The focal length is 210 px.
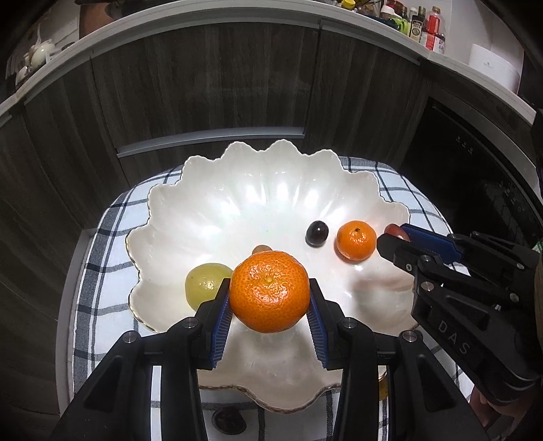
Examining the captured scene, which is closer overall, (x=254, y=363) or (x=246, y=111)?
(x=254, y=363)

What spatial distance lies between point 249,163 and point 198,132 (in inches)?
14.19

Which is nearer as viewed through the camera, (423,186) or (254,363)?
(254,363)

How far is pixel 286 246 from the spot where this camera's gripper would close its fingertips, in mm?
109

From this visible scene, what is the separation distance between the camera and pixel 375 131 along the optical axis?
57.8 cm

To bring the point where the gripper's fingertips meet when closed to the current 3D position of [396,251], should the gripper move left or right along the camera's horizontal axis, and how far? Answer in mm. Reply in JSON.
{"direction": "right", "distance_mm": 84}

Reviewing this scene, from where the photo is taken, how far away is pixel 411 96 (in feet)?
1.508

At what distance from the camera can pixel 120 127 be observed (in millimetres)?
427

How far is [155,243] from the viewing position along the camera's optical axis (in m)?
0.178

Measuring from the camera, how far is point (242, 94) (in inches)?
17.71

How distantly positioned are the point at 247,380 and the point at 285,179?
0.772 ft

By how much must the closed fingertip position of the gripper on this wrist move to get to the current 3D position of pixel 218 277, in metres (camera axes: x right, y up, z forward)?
(-0.040, -0.001, 0.029)

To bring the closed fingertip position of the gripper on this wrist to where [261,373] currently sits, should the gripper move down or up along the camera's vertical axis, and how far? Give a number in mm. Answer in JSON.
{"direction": "down", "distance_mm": 72}

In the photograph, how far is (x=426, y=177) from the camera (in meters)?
0.539

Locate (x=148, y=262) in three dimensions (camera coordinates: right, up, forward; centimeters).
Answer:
(-10.8, -2.7, 16.1)

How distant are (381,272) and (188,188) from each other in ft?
0.780

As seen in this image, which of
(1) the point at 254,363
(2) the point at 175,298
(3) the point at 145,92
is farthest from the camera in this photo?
(3) the point at 145,92

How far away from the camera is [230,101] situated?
1.508 ft

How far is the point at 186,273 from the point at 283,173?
17.5 centimetres

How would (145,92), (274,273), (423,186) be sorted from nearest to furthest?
(274,273) → (145,92) → (423,186)

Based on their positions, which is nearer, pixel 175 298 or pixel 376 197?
pixel 175 298

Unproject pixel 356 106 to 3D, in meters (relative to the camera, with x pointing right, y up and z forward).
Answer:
(0.261, 0.375, 0.503)

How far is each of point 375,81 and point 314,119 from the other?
0.772 ft

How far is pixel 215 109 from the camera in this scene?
0.470 meters

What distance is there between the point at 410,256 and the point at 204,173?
0.747 feet

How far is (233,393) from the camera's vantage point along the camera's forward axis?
0.142m

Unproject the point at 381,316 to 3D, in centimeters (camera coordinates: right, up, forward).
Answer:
(10.5, -7.9, 16.3)
